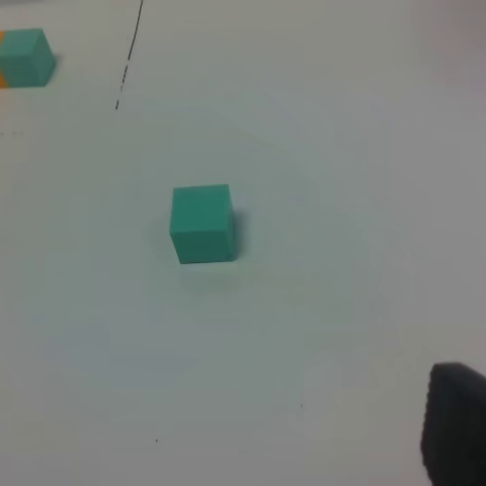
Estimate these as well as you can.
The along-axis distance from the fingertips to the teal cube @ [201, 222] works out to 28.4 centimeters.
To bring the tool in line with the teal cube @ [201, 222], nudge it right.
